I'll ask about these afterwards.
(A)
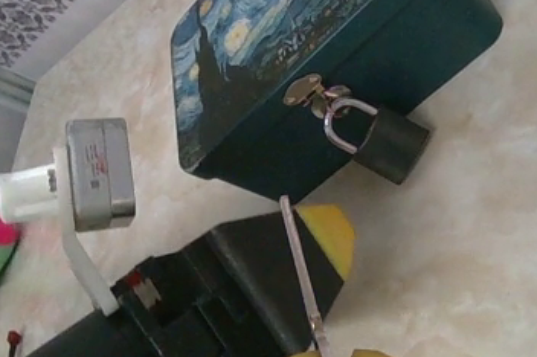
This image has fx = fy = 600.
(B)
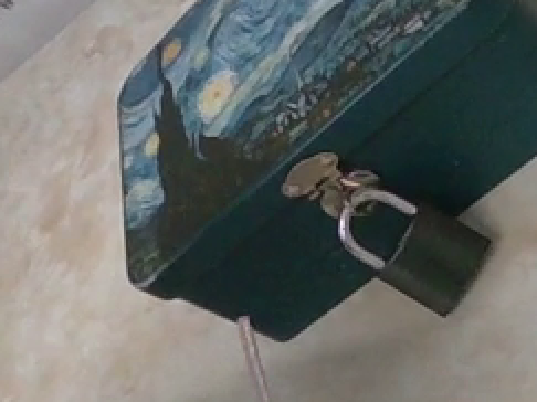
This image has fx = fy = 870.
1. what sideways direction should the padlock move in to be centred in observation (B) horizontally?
left
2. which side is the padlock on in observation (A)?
right
